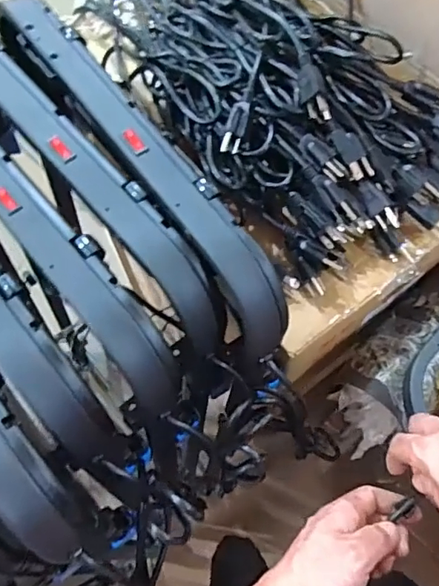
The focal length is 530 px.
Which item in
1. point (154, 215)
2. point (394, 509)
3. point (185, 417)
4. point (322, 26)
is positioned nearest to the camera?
point (154, 215)

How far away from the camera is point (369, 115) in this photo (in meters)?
0.539

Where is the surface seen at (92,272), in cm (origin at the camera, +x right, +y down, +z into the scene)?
(-10.1, -1.7, 41.8)

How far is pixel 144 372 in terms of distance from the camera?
15.84 inches

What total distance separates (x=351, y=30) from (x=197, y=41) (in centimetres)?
18.3

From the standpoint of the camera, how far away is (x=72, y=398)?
0.392 m

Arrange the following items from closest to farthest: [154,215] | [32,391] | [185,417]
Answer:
1. [32,391]
2. [154,215]
3. [185,417]

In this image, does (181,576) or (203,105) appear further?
(181,576)

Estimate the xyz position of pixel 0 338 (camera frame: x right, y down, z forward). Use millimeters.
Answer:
(-164, 34, 395)

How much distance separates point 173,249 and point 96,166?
4.24 inches

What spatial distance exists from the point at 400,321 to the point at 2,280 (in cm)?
42.8

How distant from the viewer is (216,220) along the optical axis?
1.411ft

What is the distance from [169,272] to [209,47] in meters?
0.301

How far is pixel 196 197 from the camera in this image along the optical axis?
0.438 m

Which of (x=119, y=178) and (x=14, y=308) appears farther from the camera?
(x=119, y=178)

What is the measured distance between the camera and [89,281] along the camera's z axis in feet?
1.353

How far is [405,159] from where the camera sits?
1.822ft

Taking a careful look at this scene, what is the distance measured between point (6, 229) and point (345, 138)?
32.6cm

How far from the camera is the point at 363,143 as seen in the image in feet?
1.705

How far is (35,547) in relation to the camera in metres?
0.383

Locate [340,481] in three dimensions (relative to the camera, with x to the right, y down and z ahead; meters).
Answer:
(0.299, 0.464, 1.305)

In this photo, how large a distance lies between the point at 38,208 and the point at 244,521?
109.3 centimetres
